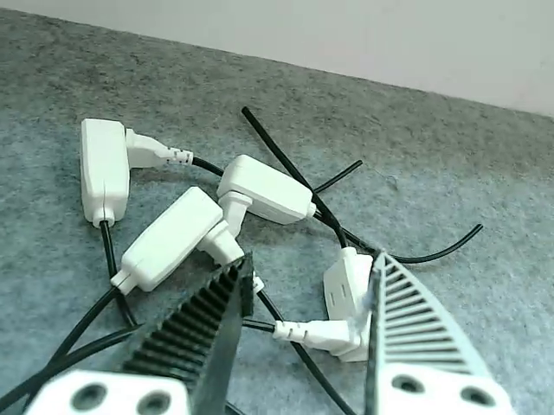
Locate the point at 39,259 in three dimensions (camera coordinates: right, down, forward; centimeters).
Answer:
(-12.5, 2.6, 20.6)

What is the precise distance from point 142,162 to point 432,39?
0.993 feet

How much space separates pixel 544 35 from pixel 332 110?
9.21 inches

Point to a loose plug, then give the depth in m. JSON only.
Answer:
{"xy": [315, 333], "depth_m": 0.196}

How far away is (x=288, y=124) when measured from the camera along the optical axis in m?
0.344

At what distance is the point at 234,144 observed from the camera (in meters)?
0.307

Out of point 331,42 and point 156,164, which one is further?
point 331,42

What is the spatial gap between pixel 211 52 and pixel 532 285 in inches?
13.40

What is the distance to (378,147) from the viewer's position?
0.355 m

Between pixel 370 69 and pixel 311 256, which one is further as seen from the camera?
pixel 370 69

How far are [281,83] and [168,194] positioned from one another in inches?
7.29

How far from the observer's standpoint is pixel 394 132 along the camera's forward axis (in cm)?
37.8

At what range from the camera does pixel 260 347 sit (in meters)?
0.207

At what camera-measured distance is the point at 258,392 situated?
0.629 ft

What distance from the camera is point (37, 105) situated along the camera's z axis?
0.278 metres

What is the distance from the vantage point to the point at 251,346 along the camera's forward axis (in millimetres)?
206

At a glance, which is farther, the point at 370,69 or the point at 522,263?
the point at 370,69

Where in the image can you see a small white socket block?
(344, 285)

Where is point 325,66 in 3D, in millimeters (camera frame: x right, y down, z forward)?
(49, -145, 394)
